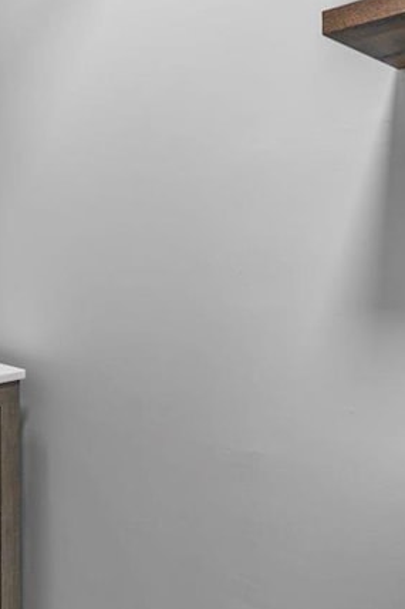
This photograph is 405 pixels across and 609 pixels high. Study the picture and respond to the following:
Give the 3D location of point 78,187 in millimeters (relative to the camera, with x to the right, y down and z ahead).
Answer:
(-290, -274, 1429)

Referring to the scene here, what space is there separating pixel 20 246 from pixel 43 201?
0.50 ft

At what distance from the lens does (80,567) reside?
1.49 metres

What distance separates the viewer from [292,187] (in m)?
1.08

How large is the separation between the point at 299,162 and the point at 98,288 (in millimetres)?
548

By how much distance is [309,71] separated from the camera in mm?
1046

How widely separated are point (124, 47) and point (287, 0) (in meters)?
0.40

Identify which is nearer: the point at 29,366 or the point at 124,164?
the point at 124,164

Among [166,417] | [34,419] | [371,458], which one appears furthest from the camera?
[34,419]

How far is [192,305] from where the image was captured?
1.23 m

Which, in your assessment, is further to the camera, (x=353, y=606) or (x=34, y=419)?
(x=34, y=419)

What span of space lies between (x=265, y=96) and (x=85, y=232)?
0.53 m

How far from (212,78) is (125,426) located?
73 centimetres

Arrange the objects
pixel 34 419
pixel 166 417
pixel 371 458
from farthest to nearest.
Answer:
1. pixel 34 419
2. pixel 166 417
3. pixel 371 458

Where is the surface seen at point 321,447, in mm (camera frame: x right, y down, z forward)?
(183, 224, 1075)

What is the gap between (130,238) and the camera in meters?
1.33

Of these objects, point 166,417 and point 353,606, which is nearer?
point 353,606

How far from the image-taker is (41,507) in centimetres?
158

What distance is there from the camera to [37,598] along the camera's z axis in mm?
1610

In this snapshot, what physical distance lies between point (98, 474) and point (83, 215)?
586 millimetres

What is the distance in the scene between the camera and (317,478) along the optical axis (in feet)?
3.55

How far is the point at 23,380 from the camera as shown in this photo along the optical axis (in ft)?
5.29

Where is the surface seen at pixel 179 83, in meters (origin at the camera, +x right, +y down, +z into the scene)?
(-0.05, -0.44, 1.22)
